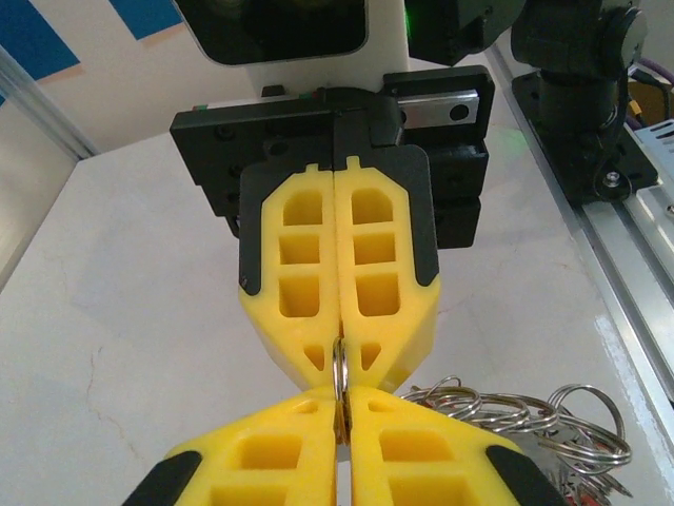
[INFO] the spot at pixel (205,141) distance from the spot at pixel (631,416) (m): 0.290
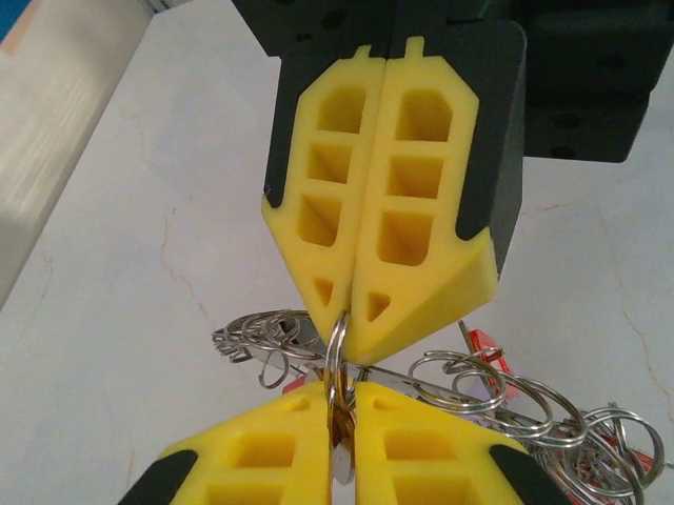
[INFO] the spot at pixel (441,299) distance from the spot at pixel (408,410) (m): 0.022
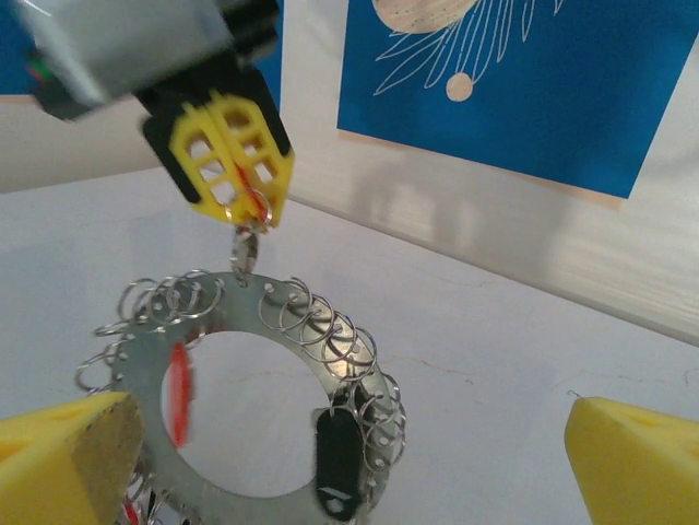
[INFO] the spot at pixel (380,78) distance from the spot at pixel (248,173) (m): 0.501
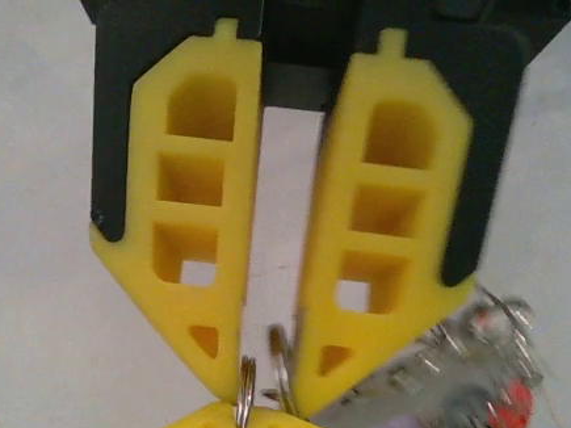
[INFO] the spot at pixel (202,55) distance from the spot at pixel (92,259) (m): 0.295
